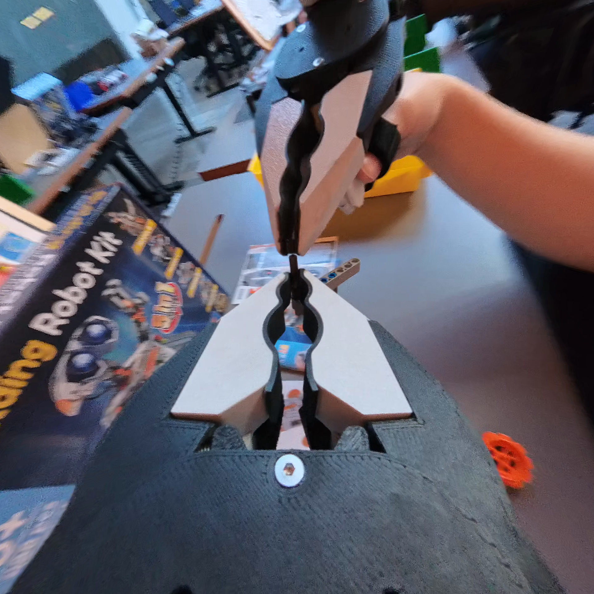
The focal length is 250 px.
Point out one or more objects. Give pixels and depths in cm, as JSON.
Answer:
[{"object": "yellow bin", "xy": [398, 175], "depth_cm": 40.5}, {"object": "orange gear", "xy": [508, 462], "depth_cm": 21.6}, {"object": "short dark pin", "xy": [294, 268], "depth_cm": 13.7}]

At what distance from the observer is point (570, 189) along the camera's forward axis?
203mm

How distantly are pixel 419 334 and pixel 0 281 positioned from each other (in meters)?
0.465

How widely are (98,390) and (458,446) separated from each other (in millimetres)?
277

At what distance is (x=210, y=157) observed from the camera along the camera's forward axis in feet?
2.598

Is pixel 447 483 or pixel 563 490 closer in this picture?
pixel 447 483

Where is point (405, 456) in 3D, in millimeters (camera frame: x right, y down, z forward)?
(24, 36, 56)

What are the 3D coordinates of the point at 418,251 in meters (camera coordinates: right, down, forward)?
(0.178, -0.066, 0.364)

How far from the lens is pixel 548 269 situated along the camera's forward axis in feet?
0.919

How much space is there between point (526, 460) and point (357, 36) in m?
0.331

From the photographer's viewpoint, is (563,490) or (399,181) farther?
(399,181)

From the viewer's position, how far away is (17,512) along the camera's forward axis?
0.172 metres

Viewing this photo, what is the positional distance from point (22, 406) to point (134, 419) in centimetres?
19.7

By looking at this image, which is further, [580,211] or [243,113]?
[243,113]

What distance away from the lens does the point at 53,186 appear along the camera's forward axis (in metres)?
1.293

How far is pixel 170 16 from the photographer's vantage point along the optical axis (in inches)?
134.61

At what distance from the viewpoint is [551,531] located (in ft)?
0.639

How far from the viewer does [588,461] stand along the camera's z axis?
0.208 m
